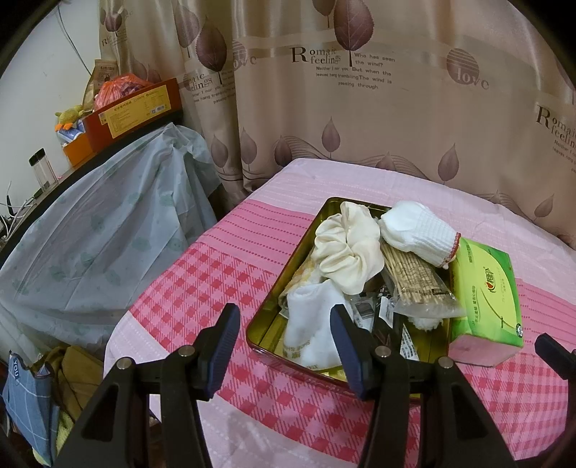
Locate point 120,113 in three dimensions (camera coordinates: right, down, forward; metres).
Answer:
(-0.492, -0.403, 0.435)

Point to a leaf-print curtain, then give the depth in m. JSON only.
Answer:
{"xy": [360, 107], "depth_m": 0.376}

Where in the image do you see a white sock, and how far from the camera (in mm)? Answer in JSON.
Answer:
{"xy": [309, 324], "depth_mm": 175}

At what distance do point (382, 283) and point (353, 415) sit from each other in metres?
0.127

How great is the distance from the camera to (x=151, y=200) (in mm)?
603

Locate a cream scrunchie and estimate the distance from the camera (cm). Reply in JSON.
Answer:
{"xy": [347, 252], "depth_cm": 18.3}

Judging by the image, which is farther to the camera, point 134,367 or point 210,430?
point 210,430

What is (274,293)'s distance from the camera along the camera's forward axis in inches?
8.33

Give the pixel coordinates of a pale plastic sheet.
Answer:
(90, 245)

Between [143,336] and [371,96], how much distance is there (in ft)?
1.849

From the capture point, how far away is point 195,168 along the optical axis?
723mm

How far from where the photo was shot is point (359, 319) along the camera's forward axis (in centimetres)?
19.0

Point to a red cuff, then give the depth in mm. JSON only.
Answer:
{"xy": [454, 251], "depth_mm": 164}

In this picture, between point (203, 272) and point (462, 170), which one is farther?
point (462, 170)

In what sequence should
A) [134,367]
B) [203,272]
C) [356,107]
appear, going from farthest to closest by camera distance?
[356,107], [203,272], [134,367]

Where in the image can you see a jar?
(41, 172)

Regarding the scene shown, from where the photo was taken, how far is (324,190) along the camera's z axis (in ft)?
1.364

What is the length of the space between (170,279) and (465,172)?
60.6 cm

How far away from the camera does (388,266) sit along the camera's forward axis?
193mm

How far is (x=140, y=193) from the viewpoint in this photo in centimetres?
56.5

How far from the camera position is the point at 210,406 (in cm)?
16.6

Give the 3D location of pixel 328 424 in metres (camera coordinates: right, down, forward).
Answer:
(0.040, 0.156, 0.146)

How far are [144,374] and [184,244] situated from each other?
0.689 meters
